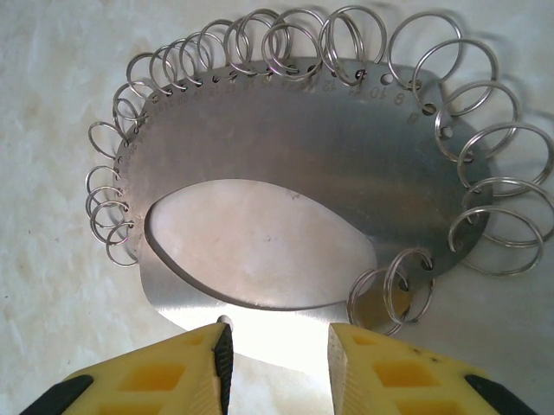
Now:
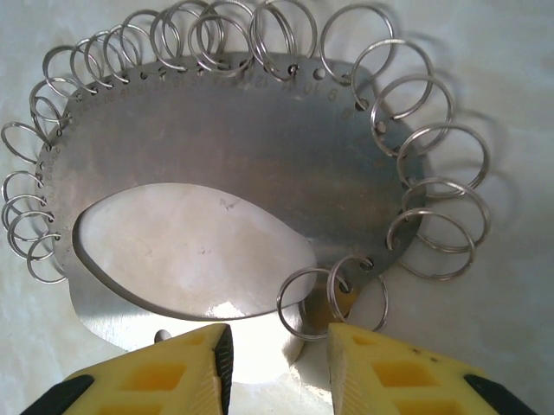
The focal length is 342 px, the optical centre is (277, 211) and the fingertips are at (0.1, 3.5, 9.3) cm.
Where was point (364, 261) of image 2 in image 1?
[425, 260]
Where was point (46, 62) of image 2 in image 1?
[129, 68]
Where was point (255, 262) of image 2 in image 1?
[319, 251]
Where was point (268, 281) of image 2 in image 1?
[332, 268]
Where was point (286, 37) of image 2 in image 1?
[356, 44]
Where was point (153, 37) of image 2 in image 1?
[226, 44]
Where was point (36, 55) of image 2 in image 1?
[117, 63]
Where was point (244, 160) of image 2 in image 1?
[309, 160]
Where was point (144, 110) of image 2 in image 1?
[214, 111]
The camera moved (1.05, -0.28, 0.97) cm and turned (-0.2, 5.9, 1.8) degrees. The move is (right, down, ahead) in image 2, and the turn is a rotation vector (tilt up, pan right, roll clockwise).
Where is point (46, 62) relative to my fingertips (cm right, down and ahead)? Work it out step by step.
Same point in image 1: (129, 68)
Lens distortion: small
Corrected for the turn = (129, 68) rotated by (0.2, -5.9, -1.8) degrees = (80, 64)
Parallax in x = 80 - 46 = 34 px
Pixels from centre = 80 - 277 = -197 px
Depth = (focal length × move right - pixels from centre × move ahead) / parallax = (342 × 1.05 - (-197) × 0.97) / 34 = (359.1 - (-191.09)) / 34 = 550.19 / 34 = 16.2 cm
Right of the camera ≈ -11.1 cm
Down from the camera ≈ -7.2 cm
Offset = (right, down, depth) - fingertips = (-11.1, -7.2, 16.2) - (0.1, 3.5, 9.3) = (-11.2, -10.7, 6.9) cm
Between the fingers? no
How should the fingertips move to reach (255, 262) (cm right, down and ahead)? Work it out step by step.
Same point in image 1: (319, 251)
Lens distortion: small
Corrected for the turn = (319, 251) rotated by (0.2, -5.9, -1.8) degrees = (285, 249)
Parallax in x = 285 - 255 = 30 px
Pixels from centre = 285 - 277 = 8 px
Depth = (focal length × move right - pixels from centre × move ahead) / parallax = (342 × 1.05 - 8 × 0.97) / 30 = (359.1 - 7.76) / 30 = 351.34 / 30 = 11.7 cm
Right of the camera = (x - centre x) × depth / focal length = (255 - 277) × 11.7 / 342 = -0.8 cm
Down from the camera = (y - centre y) × depth / focal length = (262 - 211) × 11.7 / 342 = 1.7 cm
Offset = (right, down, depth) - fingertips = (-0.8, 1.7, 11.7) - (0.1, 3.5, 9.3) = (-0.9, -1.8, 2.4) cm
Between the fingers? no
